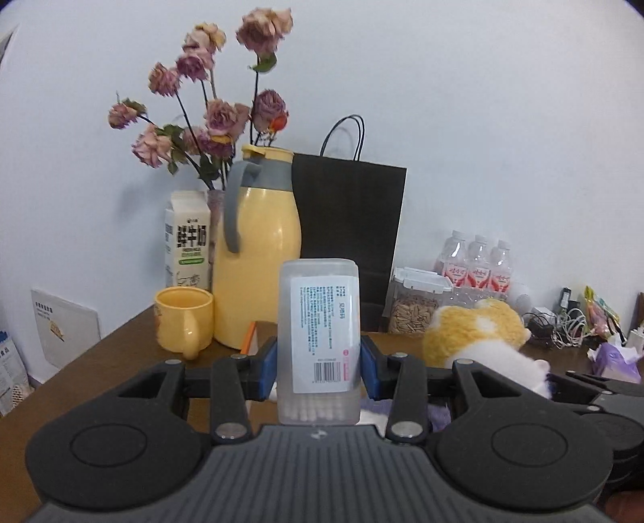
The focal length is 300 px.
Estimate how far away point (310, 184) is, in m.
0.549
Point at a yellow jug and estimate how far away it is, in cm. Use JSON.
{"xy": [258, 231], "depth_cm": 41.6}
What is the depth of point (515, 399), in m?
0.061
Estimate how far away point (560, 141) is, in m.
0.562
